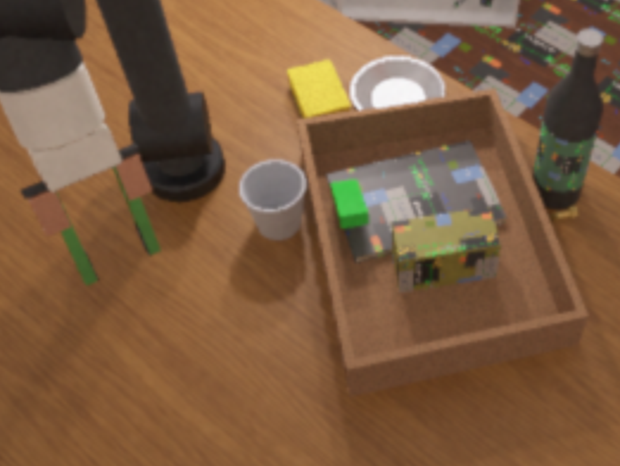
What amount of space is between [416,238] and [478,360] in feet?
0.563

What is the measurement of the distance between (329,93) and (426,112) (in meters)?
0.161

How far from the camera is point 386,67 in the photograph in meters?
1.363

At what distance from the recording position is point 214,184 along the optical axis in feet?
4.119

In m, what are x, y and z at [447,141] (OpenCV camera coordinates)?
(0.210, -0.139, 1.279)

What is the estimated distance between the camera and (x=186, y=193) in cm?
123.8

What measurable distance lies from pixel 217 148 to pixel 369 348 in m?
0.382

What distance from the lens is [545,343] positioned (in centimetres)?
104.6

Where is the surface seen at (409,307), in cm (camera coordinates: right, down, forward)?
(13.2, 9.9, 112.0)

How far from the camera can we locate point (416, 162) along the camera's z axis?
124.2cm

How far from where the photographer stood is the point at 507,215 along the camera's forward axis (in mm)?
1190

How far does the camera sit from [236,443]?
1045 mm

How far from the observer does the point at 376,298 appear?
113.4 centimetres

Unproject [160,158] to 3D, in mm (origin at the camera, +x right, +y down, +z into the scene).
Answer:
(-199, -103, 1195)

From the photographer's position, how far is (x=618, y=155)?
233.1 cm
